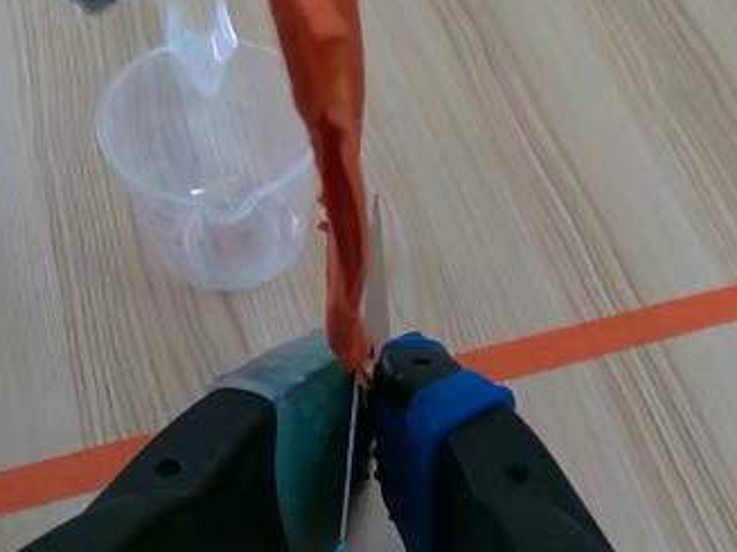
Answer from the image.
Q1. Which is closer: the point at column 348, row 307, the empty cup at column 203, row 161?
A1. The point at column 348, row 307.

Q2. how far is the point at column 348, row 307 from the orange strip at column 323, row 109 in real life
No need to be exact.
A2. Approximately 3 cm.

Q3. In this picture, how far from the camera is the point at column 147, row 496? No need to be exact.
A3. Approximately 8 cm.

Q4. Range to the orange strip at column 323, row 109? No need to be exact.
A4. Approximately 8 cm.

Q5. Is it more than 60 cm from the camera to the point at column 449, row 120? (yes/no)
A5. No.

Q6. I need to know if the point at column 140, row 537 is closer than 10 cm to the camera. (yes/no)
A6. Yes.

